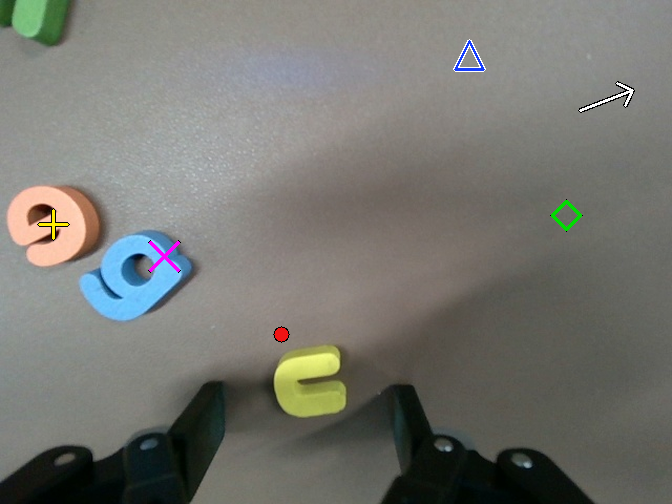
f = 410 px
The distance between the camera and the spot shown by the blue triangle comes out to 0.131 m.
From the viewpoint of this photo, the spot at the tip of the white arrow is 0.133 m away.
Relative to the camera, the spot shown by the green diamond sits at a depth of 0.140 m.
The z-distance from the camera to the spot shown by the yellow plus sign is 0.133 m.
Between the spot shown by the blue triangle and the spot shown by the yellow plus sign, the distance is 0.147 m.
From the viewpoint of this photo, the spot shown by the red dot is 0.148 m away.
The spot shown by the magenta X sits 0.134 m from the camera.
